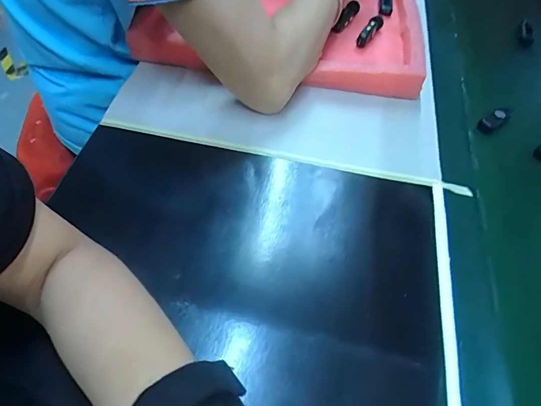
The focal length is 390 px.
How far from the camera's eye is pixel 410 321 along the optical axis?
320 mm

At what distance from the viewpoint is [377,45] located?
1.788 feet

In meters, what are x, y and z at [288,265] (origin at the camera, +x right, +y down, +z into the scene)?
(0.016, 0.054, 0.343)

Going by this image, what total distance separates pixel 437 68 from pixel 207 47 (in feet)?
1.616

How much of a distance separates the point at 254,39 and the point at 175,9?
0.267 ft

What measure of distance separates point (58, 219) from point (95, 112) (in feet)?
1.175

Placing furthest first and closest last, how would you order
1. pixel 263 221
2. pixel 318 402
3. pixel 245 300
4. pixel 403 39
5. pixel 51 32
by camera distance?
pixel 403 39 > pixel 51 32 > pixel 263 221 > pixel 245 300 > pixel 318 402

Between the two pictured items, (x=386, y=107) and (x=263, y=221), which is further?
(x=386, y=107)

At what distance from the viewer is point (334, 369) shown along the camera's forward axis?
0.296 m

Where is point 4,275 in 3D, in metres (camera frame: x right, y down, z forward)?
(-0.164, 0.045, 0.233)

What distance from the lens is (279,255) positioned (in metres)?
0.348

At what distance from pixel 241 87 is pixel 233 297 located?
0.237 metres

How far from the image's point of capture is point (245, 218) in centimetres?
36.7

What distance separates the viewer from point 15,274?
234mm

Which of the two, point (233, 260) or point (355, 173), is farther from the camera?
point (355, 173)

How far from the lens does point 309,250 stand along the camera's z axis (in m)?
0.354

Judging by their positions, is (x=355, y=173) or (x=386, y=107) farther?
(x=386, y=107)

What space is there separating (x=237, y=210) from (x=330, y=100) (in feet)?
0.674

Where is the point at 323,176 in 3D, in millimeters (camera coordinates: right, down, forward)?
(55, -27, 412)

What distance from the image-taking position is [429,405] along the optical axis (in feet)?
0.940

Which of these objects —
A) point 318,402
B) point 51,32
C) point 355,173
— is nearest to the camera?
point 318,402

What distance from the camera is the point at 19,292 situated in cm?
23.9

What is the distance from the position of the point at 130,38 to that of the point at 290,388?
0.443m
